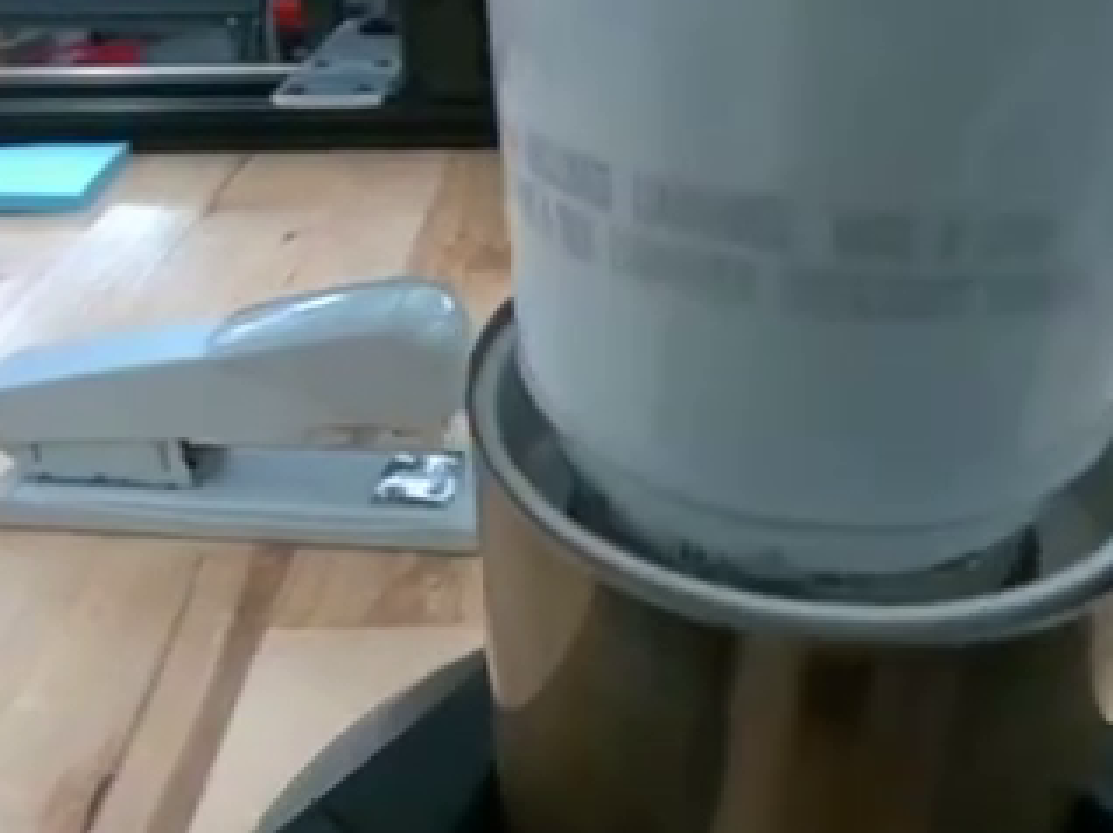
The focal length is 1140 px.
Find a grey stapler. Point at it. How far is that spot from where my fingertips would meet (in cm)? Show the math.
Where the fingertips would meet: at (766, 718), depth ≈ 11.0 cm
Grey stapler: at (173, 425), depth ≈ 24.3 cm
Forward = object depth - fingertip depth = 24.3 - 11.0 = 13.3 cm
Right of the fingertips ≈ -11.5 cm
Down from the fingertips ≈ -3.9 cm
Distance = sqrt(forward^2 + right^2 + down^2) = sqrt(13.3^2 + (-11.5)^2 + (-3.9)^2) = 18.0 cm
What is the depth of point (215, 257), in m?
0.397
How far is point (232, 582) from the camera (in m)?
0.240
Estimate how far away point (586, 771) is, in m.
0.066
